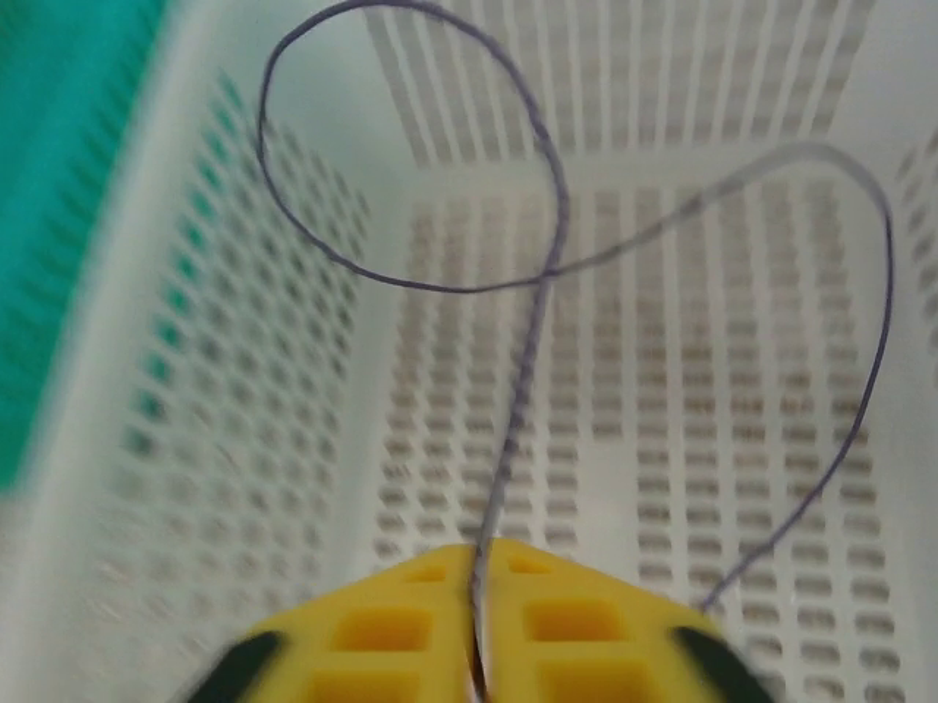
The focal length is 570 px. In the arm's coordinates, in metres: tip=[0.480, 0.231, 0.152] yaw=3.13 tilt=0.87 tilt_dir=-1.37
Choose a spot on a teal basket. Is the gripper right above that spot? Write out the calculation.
Teal basket: at (56, 142)
Going straight down, the gripper lands at: (557, 581)
Error right in the picture ≈ -0.129 m
Error up in the picture ≈ 0.124 m
Picture right, in the arm's axes = (cos(yaw), sin(yaw)) = (cos(3.13), sin(3.13)) = (-1.000, 0.012)
Picture up, in the arm's axes = (-sin(yaw), cos(yaw)) = (-0.012, -1.000)
Move = error right * picture right + error up * picture up = -0.129 * (-1.000, 0.012) + 0.124 * (-0.012, -1.000) = (0.128, -0.126) m
Goal = tip + move = (0.480, 0.231) + (0.128, -0.126) = (0.608, 0.105) m
Distance to move = sqrt(0.128^2 + (-0.126)^2) = 0.180 m
Lined up (within 0.02 m)? 0.180 >= 0.02, so no
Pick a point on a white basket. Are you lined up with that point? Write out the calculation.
White basket: at (271, 425)
Going straight down, the gripper lands at: (557, 581)
Error right in the picture ≈ -0.085 m
Error up in the picture ≈ 0.048 m
Picture right, in the arm's axes = (cos(yaw), sin(yaw)) = (cos(3.13), sin(3.13)) = (-1.000, 0.012)
Picture up, in the arm's axes = (-sin(yaw), cos(yaw)) = (-0.012, -1.000)
Move = error right * picture right + error up * picture up = -0.085 * (-1.000, 0.012) + 0.048 * (-0.012, -1.000) = (0.084, -0.049) m
Goal = tip + move = (0.480, 0.231) + (0.084, -0.049) = (0.564, 0.182) m
Distance to move = sqrt(0.084^2 + (-0.049)^2) = 0.097 m
Lined up (within 0.02 m)? 0.097 >= 0.02, so no
